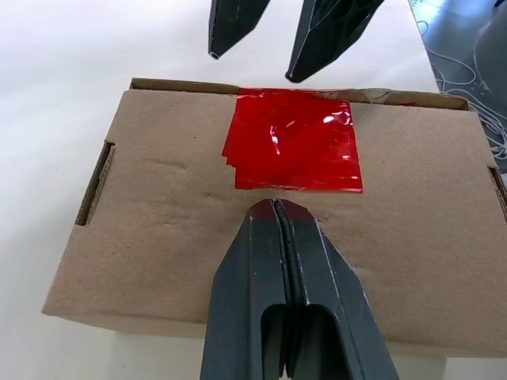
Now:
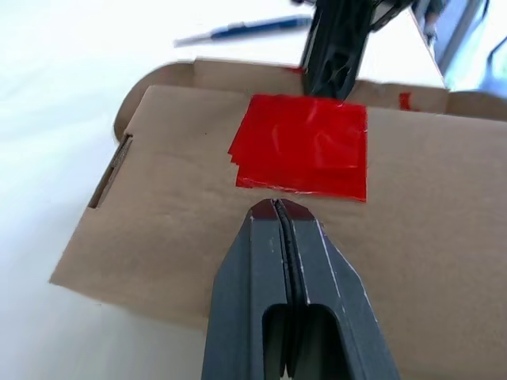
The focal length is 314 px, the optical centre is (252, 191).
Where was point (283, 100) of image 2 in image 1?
moved
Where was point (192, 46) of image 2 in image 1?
out of view
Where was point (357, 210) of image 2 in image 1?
moved
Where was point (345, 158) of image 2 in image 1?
moved
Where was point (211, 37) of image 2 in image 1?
out of view
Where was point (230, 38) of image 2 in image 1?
out of view
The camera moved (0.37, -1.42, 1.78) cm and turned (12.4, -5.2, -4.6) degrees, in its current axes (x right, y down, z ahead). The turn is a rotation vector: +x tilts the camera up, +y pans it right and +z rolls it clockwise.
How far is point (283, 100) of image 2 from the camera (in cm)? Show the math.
Match in image 1: it moved, so can't triangulate
Depth ~ 13.3 cm
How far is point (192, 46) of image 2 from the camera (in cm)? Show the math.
Match in image 1: out of view, so can't triangulate
Depth ~ 36.5 cm
